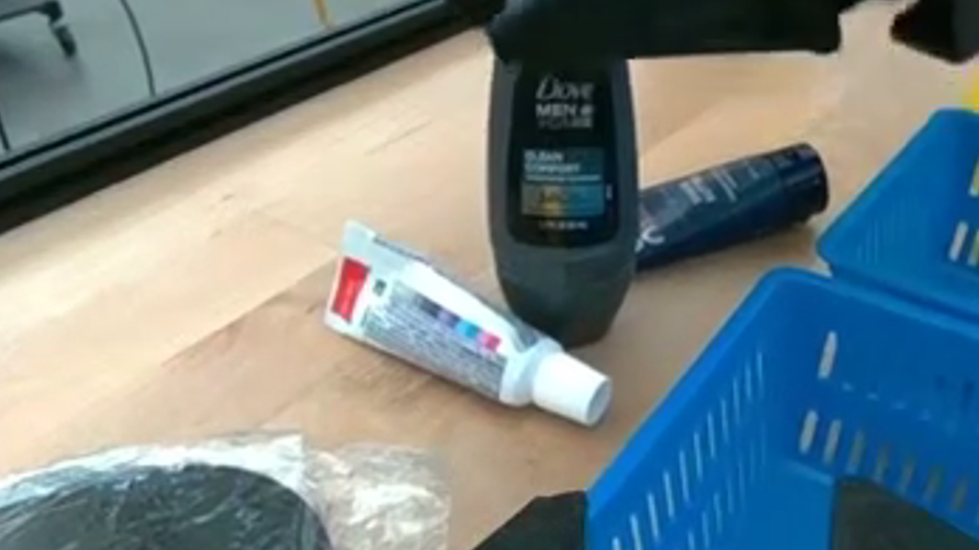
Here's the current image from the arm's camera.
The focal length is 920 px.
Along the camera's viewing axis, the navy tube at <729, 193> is 34 centimetres out.
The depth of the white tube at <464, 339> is 27 centimetres.
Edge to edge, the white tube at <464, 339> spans 3 centimetres.
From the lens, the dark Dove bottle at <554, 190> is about 26 centimetres away.
